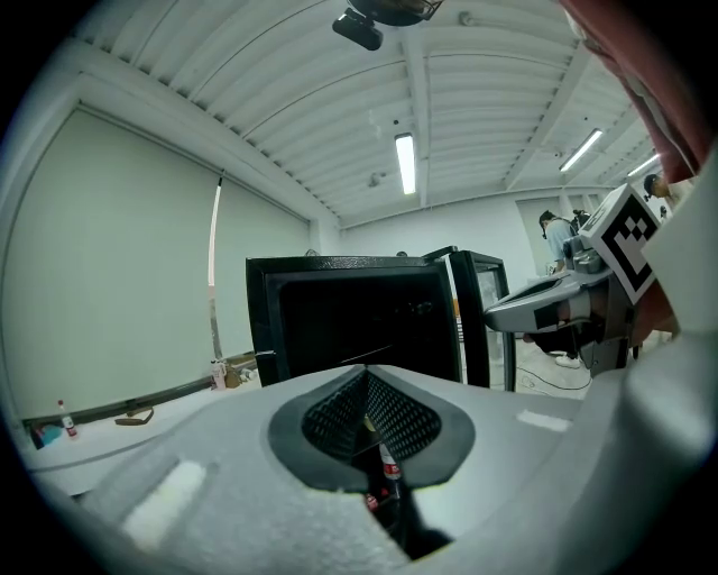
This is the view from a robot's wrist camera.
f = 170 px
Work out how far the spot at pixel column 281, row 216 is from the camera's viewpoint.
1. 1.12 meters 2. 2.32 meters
2. 2.32 meters
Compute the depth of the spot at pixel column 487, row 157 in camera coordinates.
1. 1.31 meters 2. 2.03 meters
2. 2.03 meters
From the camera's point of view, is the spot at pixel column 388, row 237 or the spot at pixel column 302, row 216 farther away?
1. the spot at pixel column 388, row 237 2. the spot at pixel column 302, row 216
1. the spot at pixel column 388, row 237
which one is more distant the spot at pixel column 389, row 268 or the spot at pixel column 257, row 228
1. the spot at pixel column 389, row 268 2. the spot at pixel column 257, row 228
2. the spot at pixel column 257, row 228
